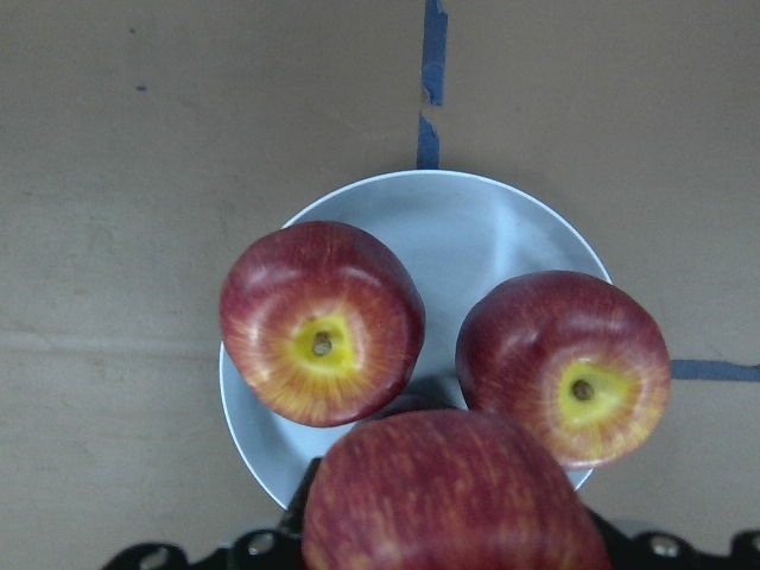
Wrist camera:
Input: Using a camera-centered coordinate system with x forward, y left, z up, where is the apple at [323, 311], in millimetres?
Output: (189, 20, -9)
